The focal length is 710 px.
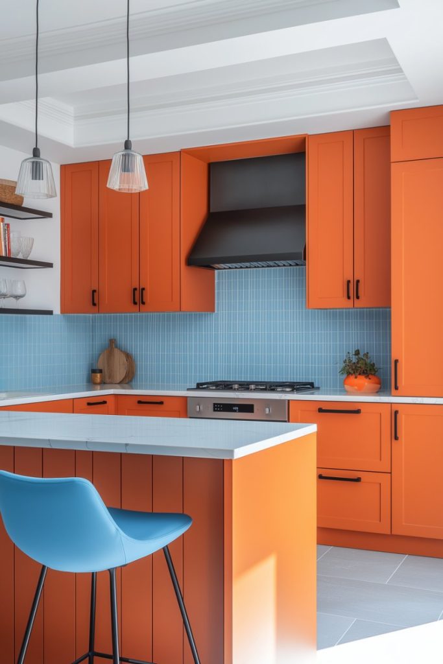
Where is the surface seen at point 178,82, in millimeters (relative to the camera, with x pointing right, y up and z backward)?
(-259, 1514, -4293)

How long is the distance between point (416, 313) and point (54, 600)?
8.29ft

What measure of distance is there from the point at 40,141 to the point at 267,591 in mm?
3402

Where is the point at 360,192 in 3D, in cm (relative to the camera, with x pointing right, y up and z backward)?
(86, 85, -435)

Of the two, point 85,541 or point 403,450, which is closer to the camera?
point 85,541

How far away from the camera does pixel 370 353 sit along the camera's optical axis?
4727 millimetres

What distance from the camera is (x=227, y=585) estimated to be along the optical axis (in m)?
2.01

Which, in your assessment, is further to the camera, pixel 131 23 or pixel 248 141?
pixel 248 141

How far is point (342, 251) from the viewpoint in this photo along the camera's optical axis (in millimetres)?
4406

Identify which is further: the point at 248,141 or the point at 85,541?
the point at 248,141

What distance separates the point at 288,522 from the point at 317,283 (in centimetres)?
229

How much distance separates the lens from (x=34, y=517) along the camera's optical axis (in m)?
1.84

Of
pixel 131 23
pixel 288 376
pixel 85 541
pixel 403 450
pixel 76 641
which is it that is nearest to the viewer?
pixel 85 541

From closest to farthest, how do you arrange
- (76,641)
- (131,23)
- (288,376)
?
(76,641) < (131,23) < (288,376)

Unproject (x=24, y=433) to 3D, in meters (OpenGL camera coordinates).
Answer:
(-0.64, -0.33, -2.29)

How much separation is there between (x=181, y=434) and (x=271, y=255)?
2494 mm

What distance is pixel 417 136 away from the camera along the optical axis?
4.02 m

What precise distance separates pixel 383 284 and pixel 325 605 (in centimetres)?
194

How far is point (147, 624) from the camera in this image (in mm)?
2295

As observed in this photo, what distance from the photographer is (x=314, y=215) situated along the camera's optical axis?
4469 millimetres

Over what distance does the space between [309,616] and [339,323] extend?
2.58 m

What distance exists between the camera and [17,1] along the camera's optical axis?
10.4 ft

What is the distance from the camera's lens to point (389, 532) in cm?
405
